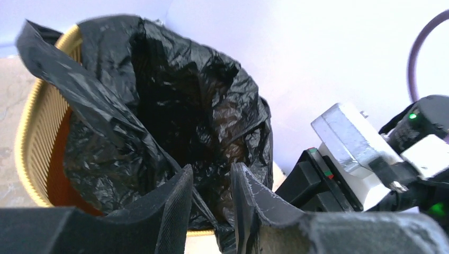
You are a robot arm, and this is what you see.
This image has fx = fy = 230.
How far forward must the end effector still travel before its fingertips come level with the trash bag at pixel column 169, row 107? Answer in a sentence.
In the pointing direction, the distance still to close between the jaws and the trash bag is 17.5 cm.
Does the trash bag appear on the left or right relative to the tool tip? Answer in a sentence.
To line up with the trash bag, the gripper must shift left.
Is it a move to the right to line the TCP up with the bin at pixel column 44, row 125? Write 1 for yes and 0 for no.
0
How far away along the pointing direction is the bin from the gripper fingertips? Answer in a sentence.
Along the tool axis, the bin sits beyond the tool tip by 6.2 cm.
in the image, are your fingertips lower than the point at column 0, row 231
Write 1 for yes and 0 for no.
0.
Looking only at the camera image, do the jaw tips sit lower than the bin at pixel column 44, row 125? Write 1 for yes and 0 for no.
1.
